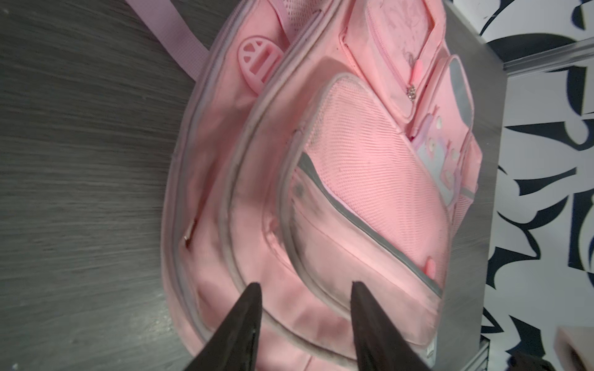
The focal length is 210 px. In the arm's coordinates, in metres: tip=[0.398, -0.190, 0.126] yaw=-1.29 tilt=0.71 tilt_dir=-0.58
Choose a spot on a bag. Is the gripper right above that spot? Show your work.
Bag: pixel (353, 193)
Where the gripper would land: (233, 236)
Error right in the picture ≈ 0.072 m
Error up in the picture ≈ 0.038 m
Picture right, in the arm's axes = (cos(yaw), sin(yaw)) = (cos(-1.29), sin(-1.29)) = (0.277, -0.961)
Picture up, in the arm's axes = (-sin(yaw), cos(yaw)) = (0.961, 0.277)
Move = error right * picture right + error up * picture up = 0.072 * (0.277, -0.961) + 0.038 * (0.961, 0.277) = (0.056, -0.059) m
Goal = tip + move = (0.398, -0.190) + (0.056, -0.059) = (0.454, -0.249) m
Distance to move = sqrt(0.056^2 + (-0.059)^2) = 0.081 m
Lined up (within 0.02 m)? 0.081 >= 0.02, so no
